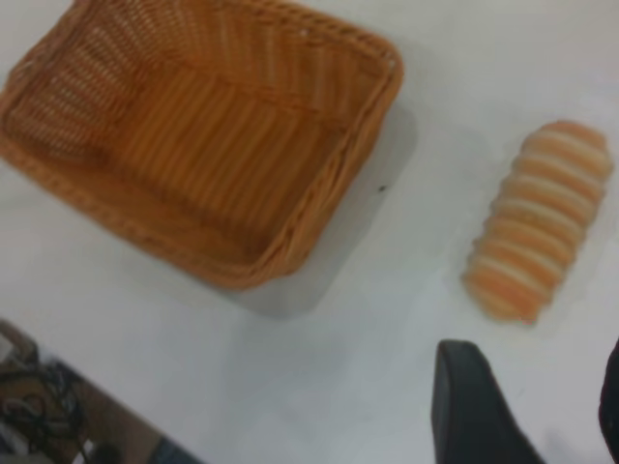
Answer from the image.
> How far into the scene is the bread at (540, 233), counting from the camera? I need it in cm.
38.2 cm
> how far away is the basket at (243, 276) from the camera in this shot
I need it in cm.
36.5 cm
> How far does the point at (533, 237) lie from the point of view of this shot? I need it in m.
0.381 m
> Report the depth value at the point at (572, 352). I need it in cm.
39.1 cm
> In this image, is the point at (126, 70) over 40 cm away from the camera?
Yes
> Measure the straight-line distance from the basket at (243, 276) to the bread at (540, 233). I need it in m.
0.192 m
